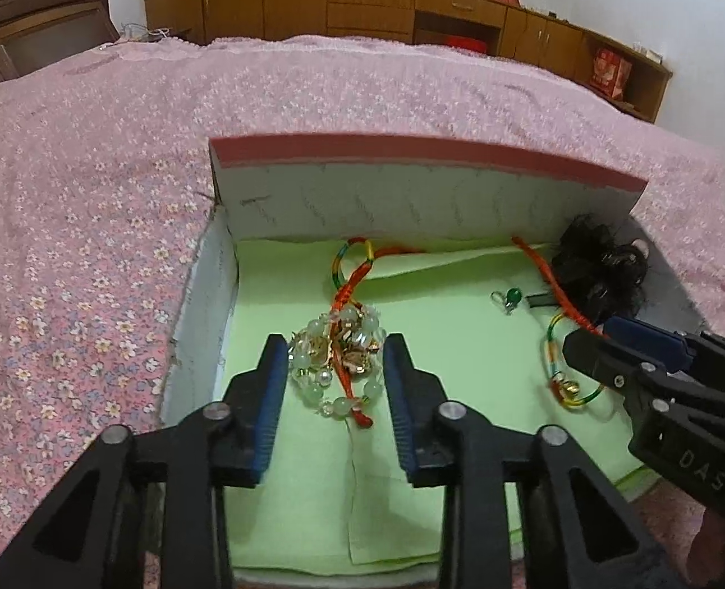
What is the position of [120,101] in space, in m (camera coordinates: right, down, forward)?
(-0.325, -0.257, 0.327)

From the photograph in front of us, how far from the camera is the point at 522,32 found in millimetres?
1513

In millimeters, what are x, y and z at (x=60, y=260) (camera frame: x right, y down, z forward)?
(-214, -18, 175)

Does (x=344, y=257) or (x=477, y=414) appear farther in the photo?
(x=344, y=257)

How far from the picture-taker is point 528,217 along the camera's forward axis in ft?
0.62

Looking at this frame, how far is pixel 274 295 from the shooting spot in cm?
18.4

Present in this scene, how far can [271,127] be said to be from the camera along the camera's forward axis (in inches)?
11.47

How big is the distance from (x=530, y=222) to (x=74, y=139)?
46.9cm

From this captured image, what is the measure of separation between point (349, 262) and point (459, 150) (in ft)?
0.27

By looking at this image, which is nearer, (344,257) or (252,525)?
(252,525)

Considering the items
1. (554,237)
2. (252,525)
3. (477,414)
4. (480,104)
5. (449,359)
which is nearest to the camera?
(477,414)

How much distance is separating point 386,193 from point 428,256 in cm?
4.6

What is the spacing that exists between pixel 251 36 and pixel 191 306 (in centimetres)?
210.4

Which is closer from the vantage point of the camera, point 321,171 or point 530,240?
point 321,171

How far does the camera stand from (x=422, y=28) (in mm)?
1644

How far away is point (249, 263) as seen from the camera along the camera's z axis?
18.8 cm

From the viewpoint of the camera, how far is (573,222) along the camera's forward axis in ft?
0.63

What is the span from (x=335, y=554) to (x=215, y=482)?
7.4 cm

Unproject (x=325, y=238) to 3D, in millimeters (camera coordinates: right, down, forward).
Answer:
(-20, -31, 188)

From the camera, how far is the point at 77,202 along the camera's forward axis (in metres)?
0.22

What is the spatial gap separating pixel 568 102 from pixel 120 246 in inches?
24.30

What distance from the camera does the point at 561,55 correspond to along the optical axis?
1479mm

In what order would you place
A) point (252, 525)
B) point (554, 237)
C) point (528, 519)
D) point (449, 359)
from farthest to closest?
point (554, 237)
point (449, 359)
point (252, 525)
point (528, 519)
